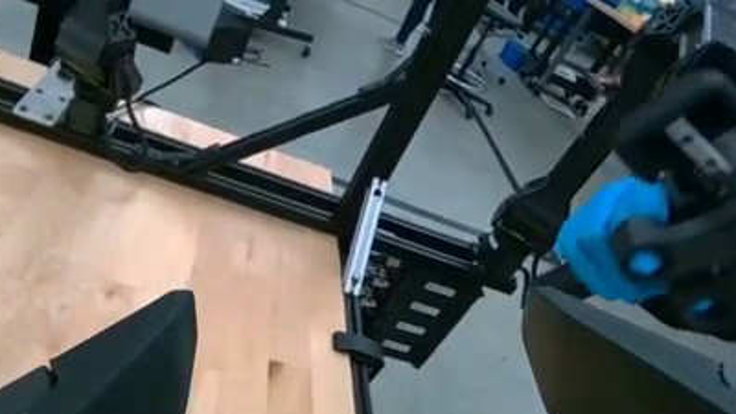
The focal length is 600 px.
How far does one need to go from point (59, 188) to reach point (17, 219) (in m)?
0.076

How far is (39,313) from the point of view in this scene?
506mm

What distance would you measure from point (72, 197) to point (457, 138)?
3.949 meters

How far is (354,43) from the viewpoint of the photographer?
198.49 inches

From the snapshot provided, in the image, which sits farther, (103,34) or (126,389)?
(103,34)

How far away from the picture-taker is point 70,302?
53.2 centimetres

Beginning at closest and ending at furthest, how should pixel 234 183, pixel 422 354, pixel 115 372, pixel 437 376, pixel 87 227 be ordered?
pixel 115 372 < pixel 87 227 < pixel 234 183 < pixel 422 354 < pixel 437 376

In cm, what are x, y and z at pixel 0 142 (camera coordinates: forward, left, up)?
(65.8, 43.4, 7.7)

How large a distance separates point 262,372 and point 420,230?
421 mm

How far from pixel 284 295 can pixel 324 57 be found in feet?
12.961

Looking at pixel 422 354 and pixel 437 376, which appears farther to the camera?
pixel 437 376

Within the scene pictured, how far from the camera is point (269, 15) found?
163.74 inches

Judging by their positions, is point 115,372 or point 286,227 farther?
point 286,227

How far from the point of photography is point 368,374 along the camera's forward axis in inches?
25.69

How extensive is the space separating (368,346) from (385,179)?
0.750 ft

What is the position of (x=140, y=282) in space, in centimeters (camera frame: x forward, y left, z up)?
(59.4, 23.5, -7.8)

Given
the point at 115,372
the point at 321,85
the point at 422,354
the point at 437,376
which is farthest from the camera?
the point at 321,85

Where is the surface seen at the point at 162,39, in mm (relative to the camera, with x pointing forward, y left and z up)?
(1036, 370, 302)

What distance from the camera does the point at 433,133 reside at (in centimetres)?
427.3

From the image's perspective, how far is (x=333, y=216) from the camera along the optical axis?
0.836 m

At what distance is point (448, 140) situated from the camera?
4306 millimetres

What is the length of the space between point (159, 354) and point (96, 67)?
0.671 metres

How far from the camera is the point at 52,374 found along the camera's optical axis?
6.9 centimetres
